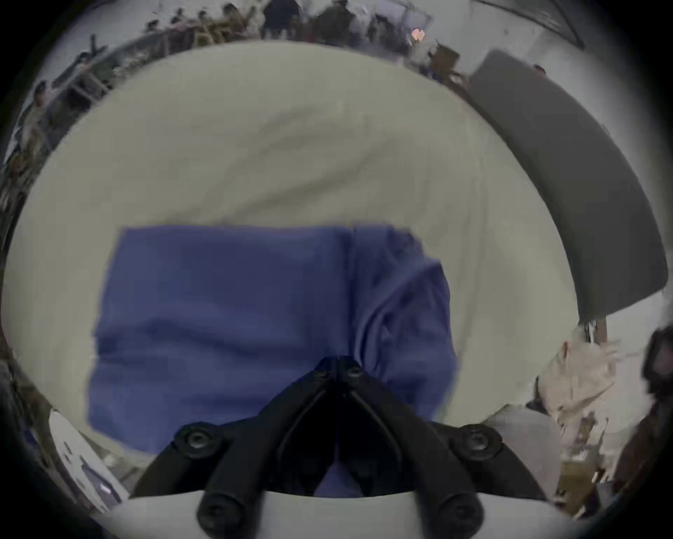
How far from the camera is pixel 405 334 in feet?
0.421

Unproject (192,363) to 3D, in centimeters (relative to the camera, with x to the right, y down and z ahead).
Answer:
(-9.9, 6.4, 10.4)

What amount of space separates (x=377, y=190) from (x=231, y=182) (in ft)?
0.510

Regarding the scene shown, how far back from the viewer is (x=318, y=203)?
0.183 metres

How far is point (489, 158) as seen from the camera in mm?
378

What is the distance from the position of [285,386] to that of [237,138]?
0.268 metres

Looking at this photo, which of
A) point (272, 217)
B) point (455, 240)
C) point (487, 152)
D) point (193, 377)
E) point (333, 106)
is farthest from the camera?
point (487, 152)

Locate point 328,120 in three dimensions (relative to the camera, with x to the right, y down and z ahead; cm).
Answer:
(-1.2, -22.3, 24.3)

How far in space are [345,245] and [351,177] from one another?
0.110 meters

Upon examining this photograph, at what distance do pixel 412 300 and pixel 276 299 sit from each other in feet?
0.302

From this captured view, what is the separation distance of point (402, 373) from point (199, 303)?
0.154 metres

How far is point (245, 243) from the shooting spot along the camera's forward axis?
124 mm

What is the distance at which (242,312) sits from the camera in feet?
0.377

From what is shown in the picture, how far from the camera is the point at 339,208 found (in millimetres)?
187

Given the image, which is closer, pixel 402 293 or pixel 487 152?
pixel 402 293

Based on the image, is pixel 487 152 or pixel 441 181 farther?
pixel 487 152

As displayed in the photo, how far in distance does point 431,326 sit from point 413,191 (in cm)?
17.1

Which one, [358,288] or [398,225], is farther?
[398,225]

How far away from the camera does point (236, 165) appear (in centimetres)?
17.8

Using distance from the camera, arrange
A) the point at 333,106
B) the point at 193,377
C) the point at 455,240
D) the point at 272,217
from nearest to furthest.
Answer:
the point at 193,377 → the point at 272,217 → the point at 455,240 → the point at 333,106

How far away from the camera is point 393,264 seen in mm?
137

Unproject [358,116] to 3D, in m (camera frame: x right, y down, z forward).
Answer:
(0.035, -0.254, 0.267)

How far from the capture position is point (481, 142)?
0.410 metres
